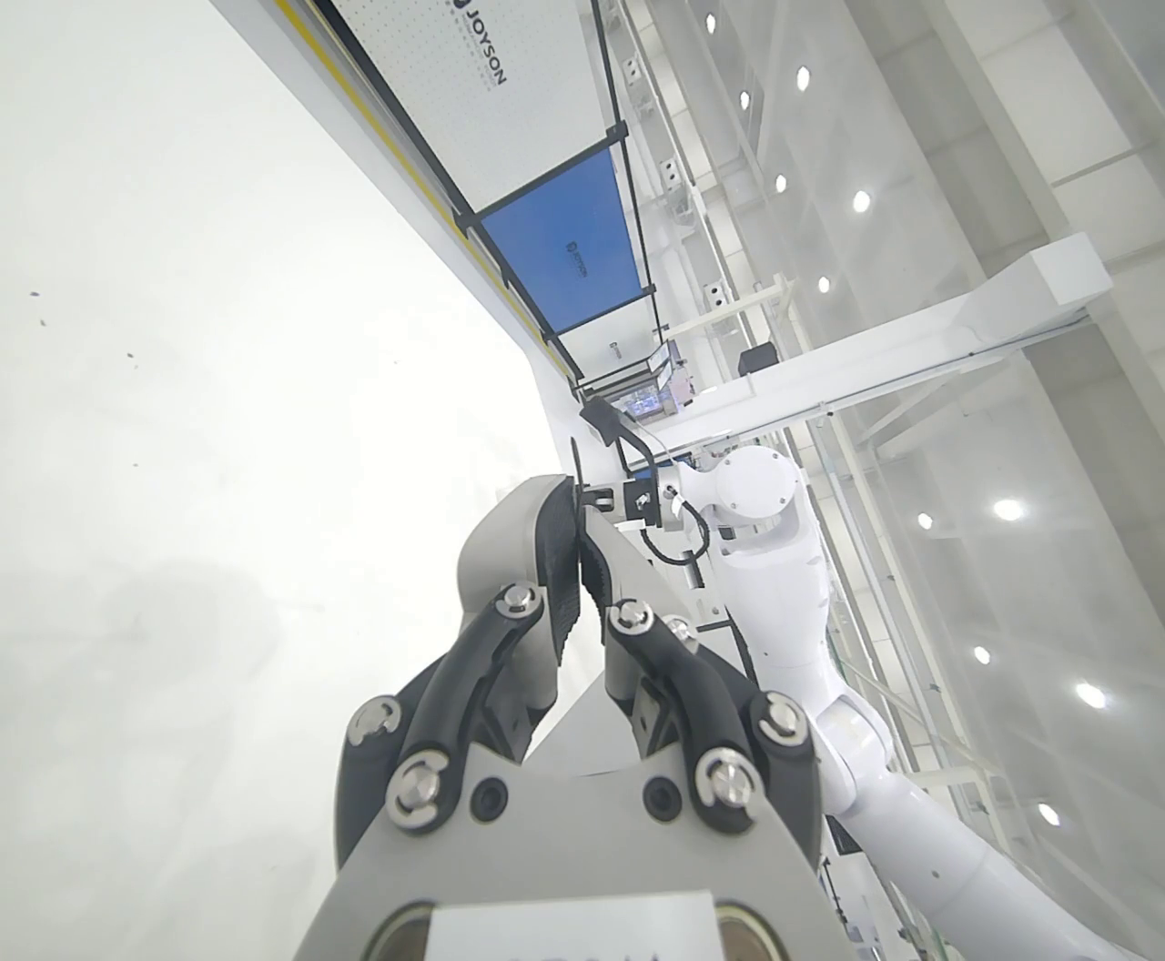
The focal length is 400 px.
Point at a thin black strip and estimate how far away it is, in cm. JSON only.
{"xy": [616, 131], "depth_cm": 155.2}
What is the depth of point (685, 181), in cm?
393.0
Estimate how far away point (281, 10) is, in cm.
112.3
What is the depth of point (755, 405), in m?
3.007
